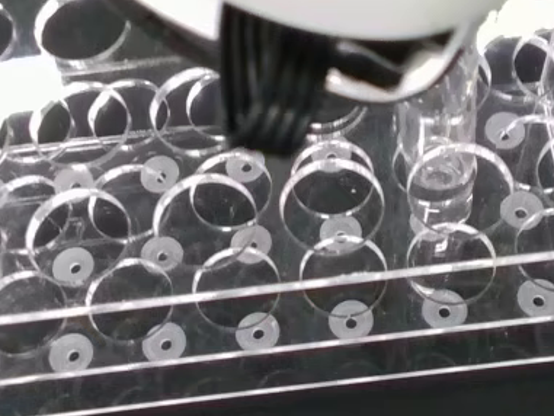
How far is the spot at 393,373 from where the picture was taken, in inches? Return JSON. Answer: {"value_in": 8.6}
Based on this photo, what's the distance between the spot at 338,341 and the spot at 308,255, in inches? Return JSON. Answer: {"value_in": 1.0}
Depth reading at the spot at 311,210, in inches? Return JSON. Answer: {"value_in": 9.4}
depth from camera for the spot at 375,191
(Unit: inches) Return JSON. Answer: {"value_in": 9.4}
